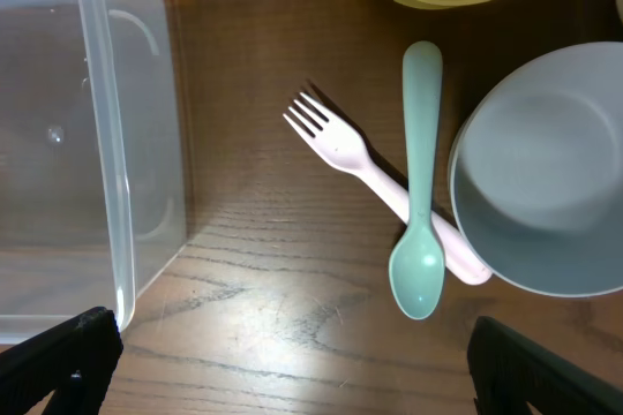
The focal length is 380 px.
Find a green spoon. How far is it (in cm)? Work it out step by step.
Location: (415, 259)
Opposite edges: (417, 43), (417, 318)
Span in the image = 318 - 43 = 275 px
Real span ≈ 16.7 cm
Depth = focal length × real span / span in the image = 380 × 16.7 / 275 = 23.1 cm
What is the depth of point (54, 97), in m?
0.243
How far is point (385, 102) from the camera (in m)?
0.223
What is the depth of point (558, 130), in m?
0.214
